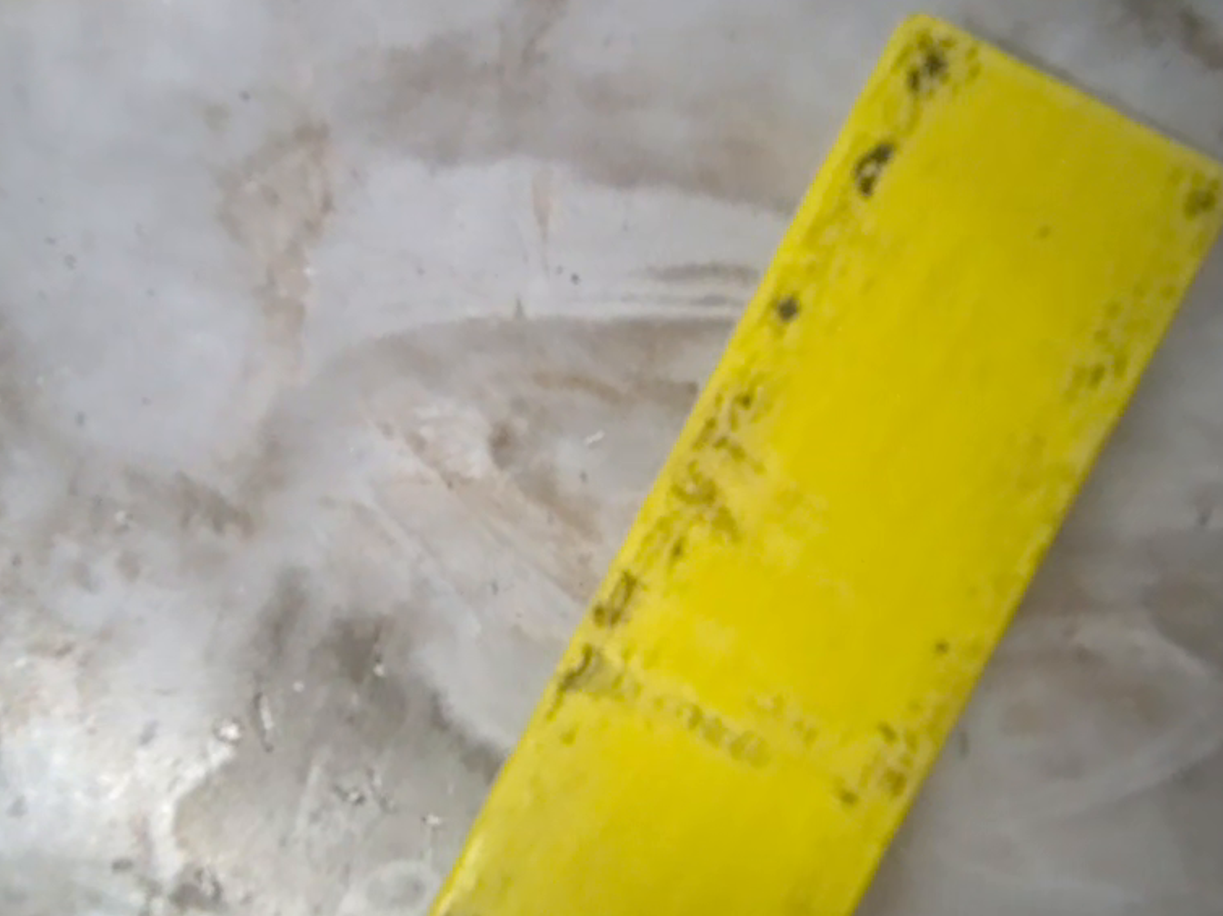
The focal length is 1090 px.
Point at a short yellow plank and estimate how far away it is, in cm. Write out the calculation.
Location: (1004, 226)
Endpoints: (627, 538), (956, 714)
Size in the image = √((956 − 627)² + (714 − 538)²) = 373 px
Actual size ≈ 2.9 cm
Depth = focal length × actual size ÷ size in the image = 1090 × 2.9 ÷ 373 = 8.5 cm
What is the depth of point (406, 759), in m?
0.10
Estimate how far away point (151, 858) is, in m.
0.10
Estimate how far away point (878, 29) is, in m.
0.10
